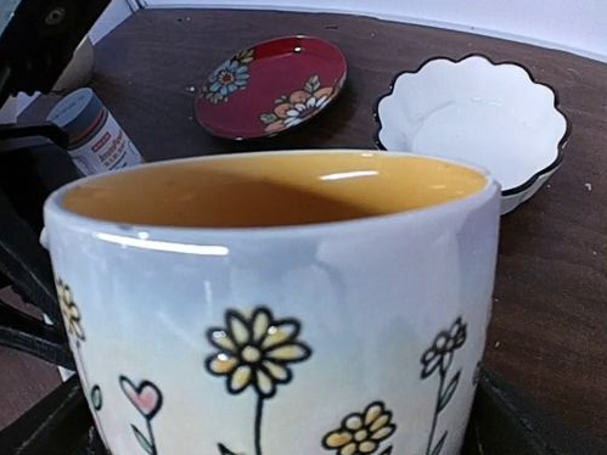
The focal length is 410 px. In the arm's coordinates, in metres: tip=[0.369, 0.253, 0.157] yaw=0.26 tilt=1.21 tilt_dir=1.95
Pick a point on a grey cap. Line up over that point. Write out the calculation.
Grey cap: pixel (78, 111)
Going straight down, the gripper lands at: (363, 446)
Offset right in the picture ≈ -0.175 m
Offset up in the picture ≈ 0.220 m
Picture right, in the arm's axes = (cos(yaw), sin(yaw)) = (cos(0.26), sin(0.26)) = (0.966, 0.257)
Picture up, in the arm's axes = (-sin(yaw), cos(yaw)) = (-0.257, 0.966)
Move = offset right · picture right + offset up · picture up = -0.175 · (0.966, 0.257) + 0.220 · (-0.257, 0.966) = (-0.226, 0.168) m
Target = tip + move = (0.369, 0.253) + (-0.226, 0.168) = (0.143, 0.421) m
Length of the move = √((-0.226)² + 0.168²) = 0.282 m
Lined up before moving (within 0.02 m)? 0.282 ≥ 0.02, so no
